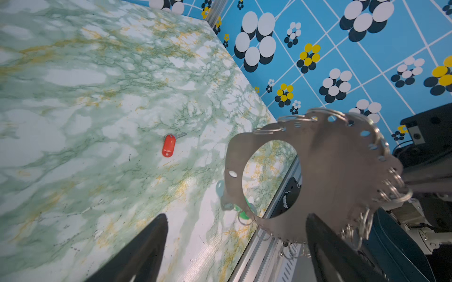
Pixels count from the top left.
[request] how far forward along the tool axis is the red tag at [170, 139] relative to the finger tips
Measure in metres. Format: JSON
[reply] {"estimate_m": 0.240}
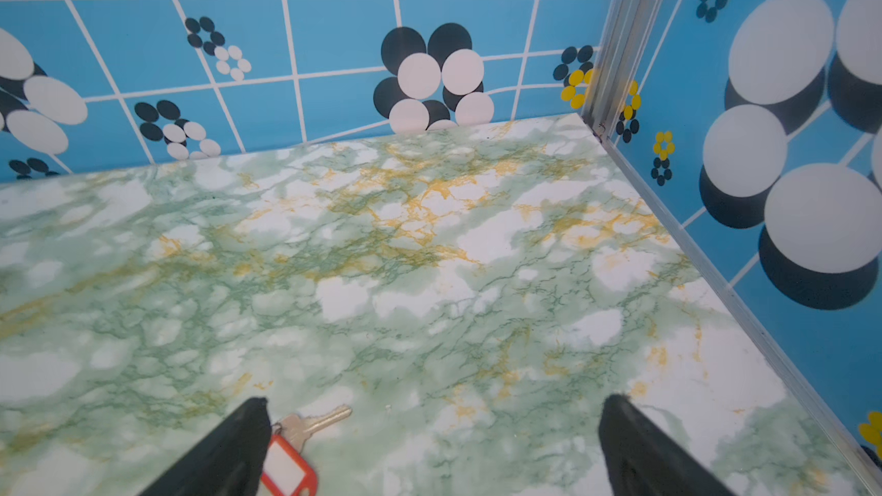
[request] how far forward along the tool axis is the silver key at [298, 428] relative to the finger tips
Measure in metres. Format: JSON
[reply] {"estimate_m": 0.086}
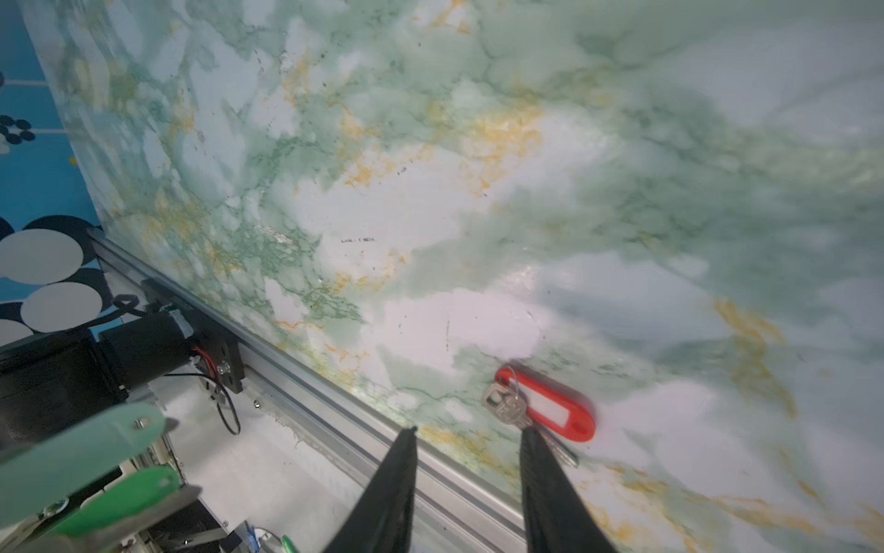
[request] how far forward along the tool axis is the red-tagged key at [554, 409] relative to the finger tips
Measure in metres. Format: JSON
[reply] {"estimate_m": 0.039}
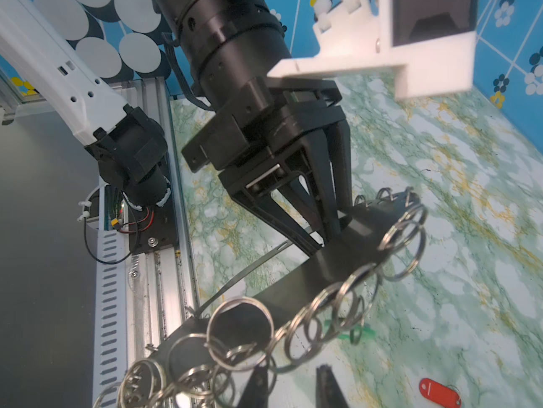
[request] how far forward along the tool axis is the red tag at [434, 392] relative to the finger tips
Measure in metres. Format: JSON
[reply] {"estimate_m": 0.160}
